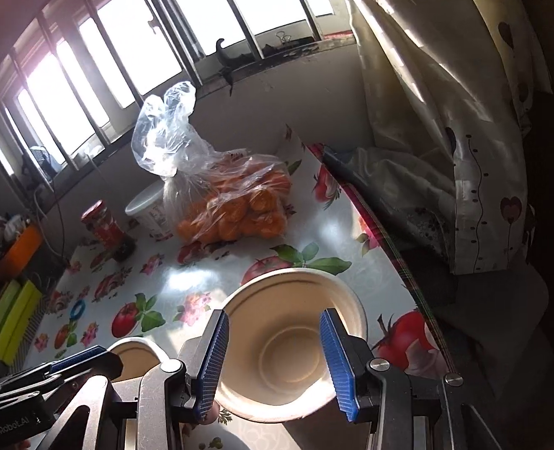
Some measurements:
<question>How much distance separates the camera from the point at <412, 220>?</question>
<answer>approximately 423 mm</answer>
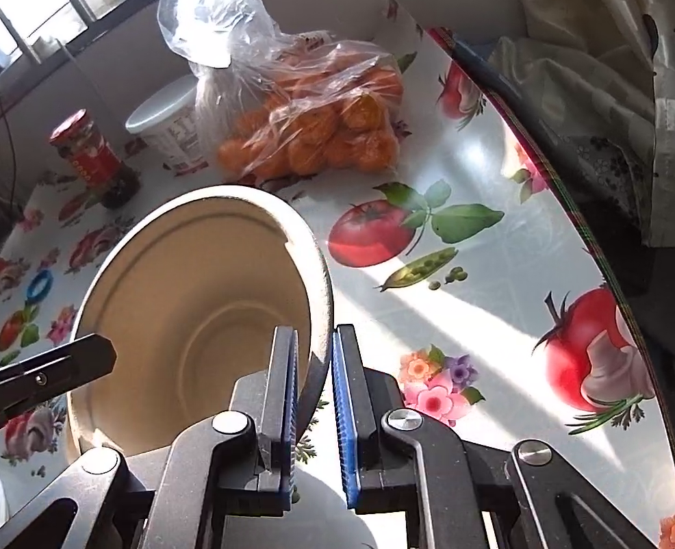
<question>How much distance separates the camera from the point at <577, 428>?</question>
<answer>approximately 178 mm</answer>
